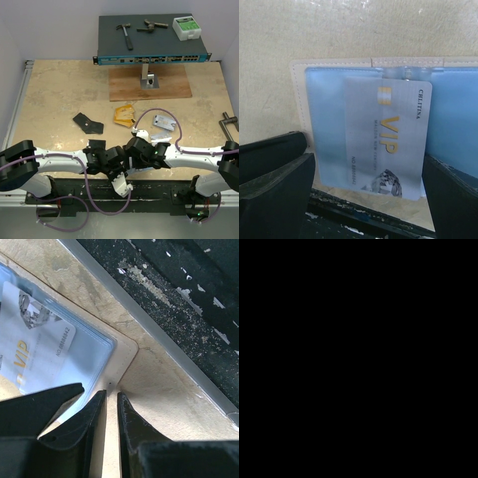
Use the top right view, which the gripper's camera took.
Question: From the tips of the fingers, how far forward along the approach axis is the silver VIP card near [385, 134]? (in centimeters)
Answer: 1.0 centimeters

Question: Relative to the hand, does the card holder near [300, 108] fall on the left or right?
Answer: left

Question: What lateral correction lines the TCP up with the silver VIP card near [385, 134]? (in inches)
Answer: 0.5 inches to the right

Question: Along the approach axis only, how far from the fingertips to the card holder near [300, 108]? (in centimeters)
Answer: 3.8 centimeters

